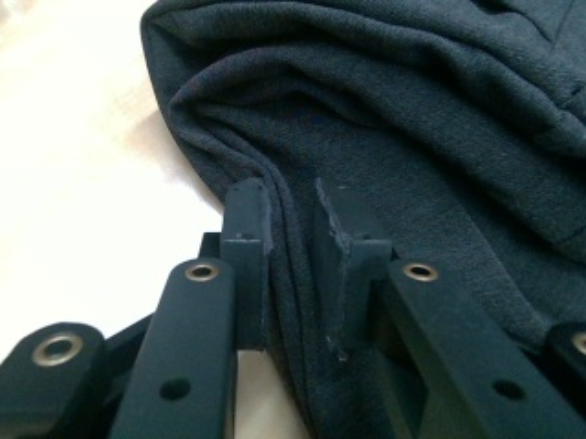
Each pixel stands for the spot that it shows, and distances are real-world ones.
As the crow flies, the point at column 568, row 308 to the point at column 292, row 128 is 8.3 centimetres.
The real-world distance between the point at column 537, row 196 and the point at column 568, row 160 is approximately 1.2 centimetres.
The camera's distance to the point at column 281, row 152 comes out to 10.7 centimetres.
